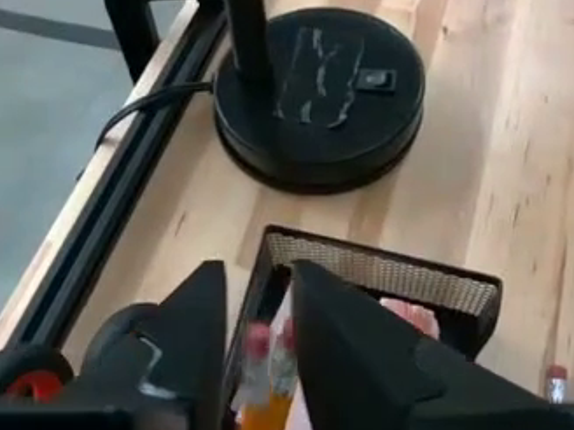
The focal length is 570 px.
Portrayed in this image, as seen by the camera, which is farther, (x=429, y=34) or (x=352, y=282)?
(x=429, y=34)

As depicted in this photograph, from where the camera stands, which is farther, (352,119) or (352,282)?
(352,119)

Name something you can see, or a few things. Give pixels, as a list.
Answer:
- orange pencil (256, 415)

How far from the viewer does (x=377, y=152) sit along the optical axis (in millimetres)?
319

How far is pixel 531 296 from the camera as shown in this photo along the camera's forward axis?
298 millimetres

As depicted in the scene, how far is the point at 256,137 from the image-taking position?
1.054 ft

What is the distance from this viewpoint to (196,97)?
372mm

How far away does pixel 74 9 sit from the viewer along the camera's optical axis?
1.750m

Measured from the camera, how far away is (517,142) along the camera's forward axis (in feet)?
1.125

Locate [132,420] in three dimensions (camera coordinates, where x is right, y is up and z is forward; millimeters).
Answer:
(-10, -13, 35)

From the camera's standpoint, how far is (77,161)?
1434 mm

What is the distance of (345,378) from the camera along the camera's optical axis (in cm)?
7.5

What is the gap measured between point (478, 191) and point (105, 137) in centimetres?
22.7

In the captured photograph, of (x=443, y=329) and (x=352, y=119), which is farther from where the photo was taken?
(x=352, y=119)

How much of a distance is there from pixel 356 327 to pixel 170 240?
0.836 feet

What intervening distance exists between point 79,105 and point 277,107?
1362 mm

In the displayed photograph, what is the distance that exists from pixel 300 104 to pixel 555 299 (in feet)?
0.543

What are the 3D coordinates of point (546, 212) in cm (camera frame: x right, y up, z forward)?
(13.7, 0.2, 32.0)
